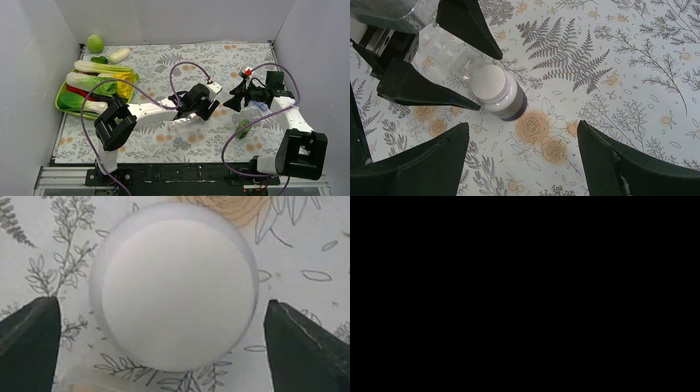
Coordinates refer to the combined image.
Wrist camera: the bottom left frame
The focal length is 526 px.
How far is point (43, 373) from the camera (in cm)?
13.3
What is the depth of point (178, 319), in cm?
13.1
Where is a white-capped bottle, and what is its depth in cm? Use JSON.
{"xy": [175, 286], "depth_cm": 13.0}
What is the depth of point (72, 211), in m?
0.215
